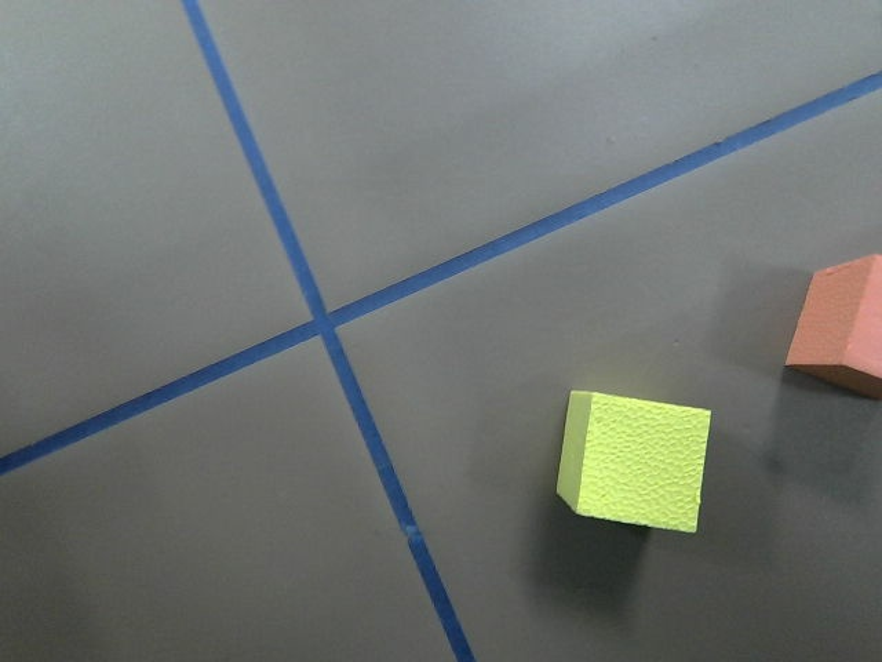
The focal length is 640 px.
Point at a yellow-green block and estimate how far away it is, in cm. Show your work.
Location: (631, 458)
Edge pixels: (563, 450), (702, 471)
Size in pixels = sqrt((702 - 563)^2 + (471 - 450)^2) = 141 px
Physical size ≈ 7.4 cm
Depth = focal length * physical size / size in pixels = 640 * 7.4 / 141 = 33.6 cm
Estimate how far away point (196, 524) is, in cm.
38.0
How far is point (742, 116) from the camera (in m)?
0.396
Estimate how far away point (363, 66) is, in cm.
40.3
